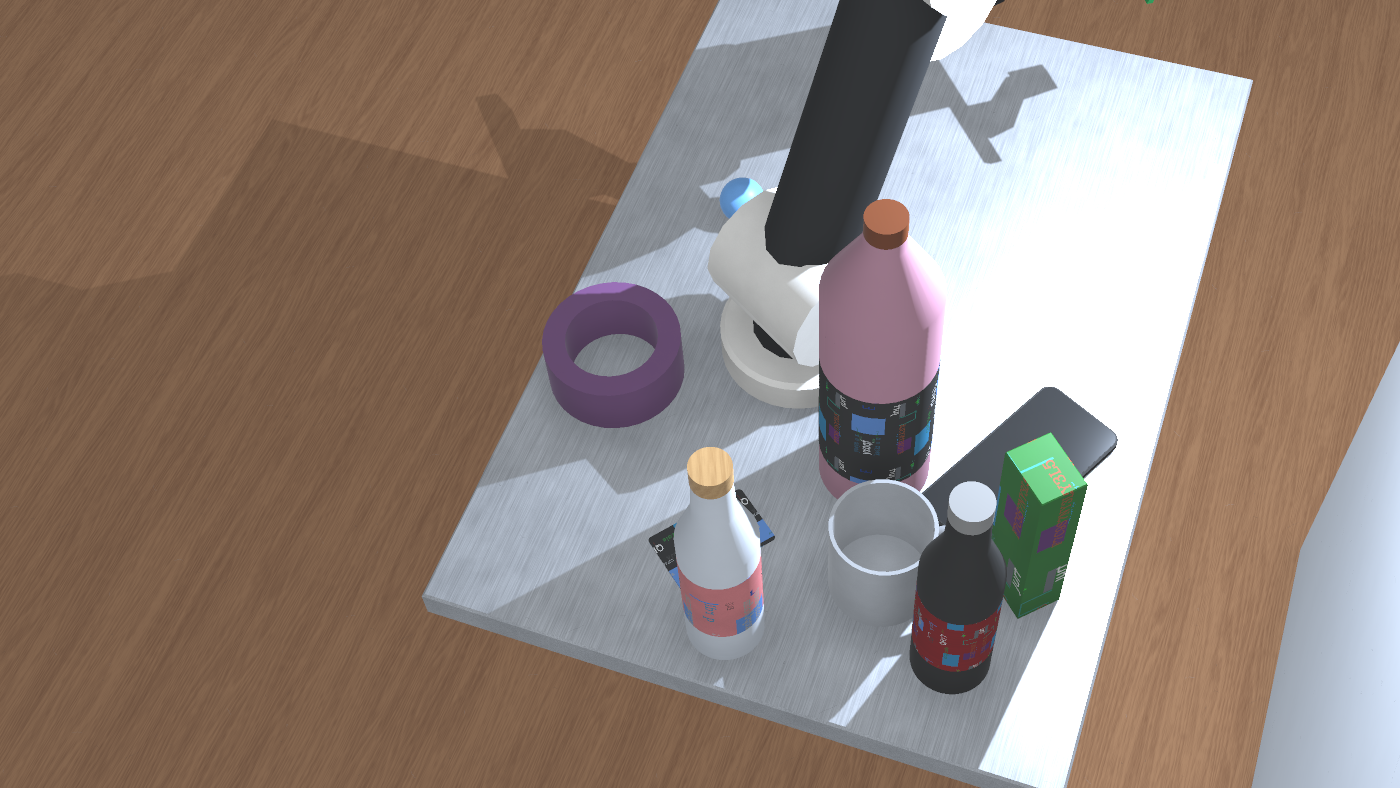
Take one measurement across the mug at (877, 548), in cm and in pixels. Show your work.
Actual span ≈ 10.9 cm
Opposite edges: (852, 618), (901, 482)
Span in pixels = sqrt((901 - 852)^2 + (618 - 482)^2) = 145 px
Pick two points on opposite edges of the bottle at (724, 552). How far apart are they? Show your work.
Actual span ≈ 5.8 cm
Opposite edges: (676, 556), (760, 550)
Span in pixels = sqrt((760 - 676)^2 + (556 - 550)^2) = 84 px
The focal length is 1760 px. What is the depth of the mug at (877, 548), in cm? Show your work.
Distance from the camera = focal length * actual span / span in pixels = 1760 * 10.9 / 145 = 132.3 cm
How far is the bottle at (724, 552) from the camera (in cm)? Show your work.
Distance from the camera = focal length * actual span / span in pixels = 1760 * 5.8 / 84 = 121.5 cm
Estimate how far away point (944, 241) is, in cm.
152.5
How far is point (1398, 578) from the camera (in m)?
1.463
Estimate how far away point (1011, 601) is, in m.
1.318
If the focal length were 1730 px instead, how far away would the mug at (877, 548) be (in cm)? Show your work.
Distance from the camera = focal length * actual span / span in pixels = 1730 * 10.9 / 145 = 130.0 cm
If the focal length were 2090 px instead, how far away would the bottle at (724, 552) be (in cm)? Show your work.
Distance from the camera = focal length * actual span / span in pixels = 2090 * 5.8 / 84 = 144.3 cm
